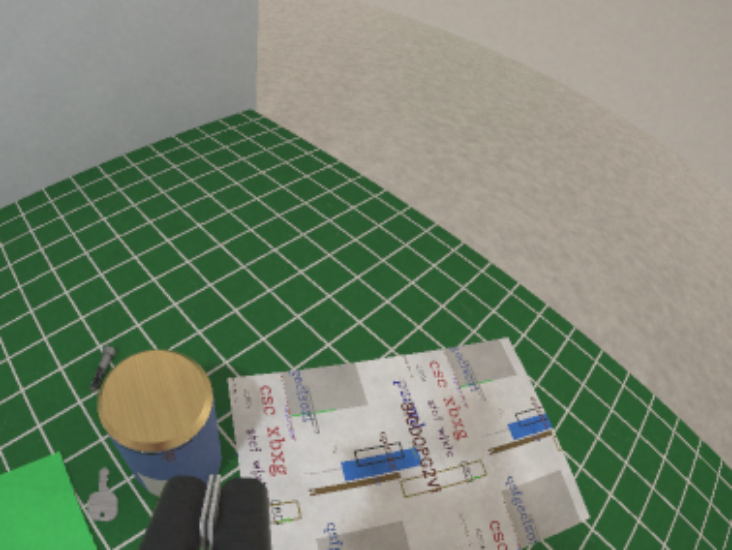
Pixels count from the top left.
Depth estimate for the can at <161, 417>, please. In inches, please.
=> 9.6 in or so.
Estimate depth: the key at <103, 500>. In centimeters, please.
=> The camera is 28.5 cm from the key at <103, 500>.
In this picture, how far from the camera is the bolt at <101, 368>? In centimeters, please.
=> Its depth is about 35.6 cm.
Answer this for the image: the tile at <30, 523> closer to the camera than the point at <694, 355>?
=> Yes.
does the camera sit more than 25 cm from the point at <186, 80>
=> Yes.
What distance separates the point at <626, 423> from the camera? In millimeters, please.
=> I'd estimate 439 mm.
